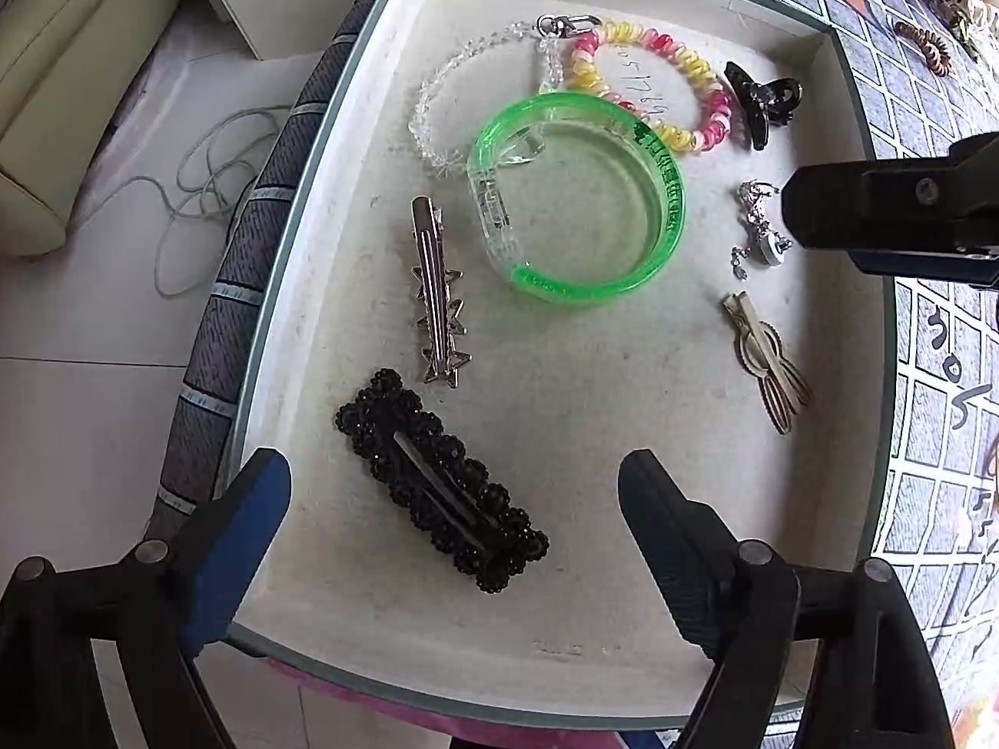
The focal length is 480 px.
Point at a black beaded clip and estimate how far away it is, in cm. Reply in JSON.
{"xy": [441, 493], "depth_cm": 14.5}
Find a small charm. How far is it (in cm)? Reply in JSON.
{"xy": [760, 232], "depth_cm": 15.3}
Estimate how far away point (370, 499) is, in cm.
15.2
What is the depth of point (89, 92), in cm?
61.8
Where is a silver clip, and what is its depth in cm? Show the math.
Location: (437, 293)
Opposite edges: (428, 196), (449, 386)
Size in the image = sqrt((449 - 428)^2 + (386 - 196)^2) = 191 px
Real size: about 6.4 cm
Depth = focal length * real size / size in the image = 480 * 6.4 / 191 = 16.1 cm
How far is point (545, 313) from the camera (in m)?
0.157
